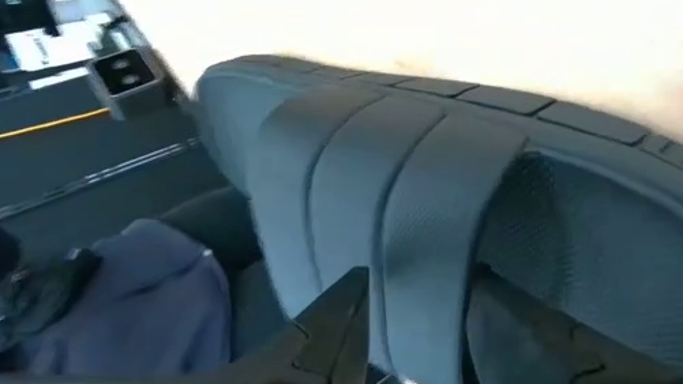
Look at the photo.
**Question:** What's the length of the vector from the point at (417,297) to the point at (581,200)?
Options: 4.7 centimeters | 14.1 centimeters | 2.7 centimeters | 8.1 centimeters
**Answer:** 4.7 centimeters

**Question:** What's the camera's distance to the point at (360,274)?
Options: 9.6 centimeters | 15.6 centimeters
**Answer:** 9.6 centimeters

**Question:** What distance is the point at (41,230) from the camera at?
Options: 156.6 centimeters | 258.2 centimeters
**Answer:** 156.6 centimeters

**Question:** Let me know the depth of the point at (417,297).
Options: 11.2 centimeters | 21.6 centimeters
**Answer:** 11.2 centimeters

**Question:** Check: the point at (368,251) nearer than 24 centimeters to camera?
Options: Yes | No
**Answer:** Yes

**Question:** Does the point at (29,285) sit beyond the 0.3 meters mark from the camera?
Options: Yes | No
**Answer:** Yes

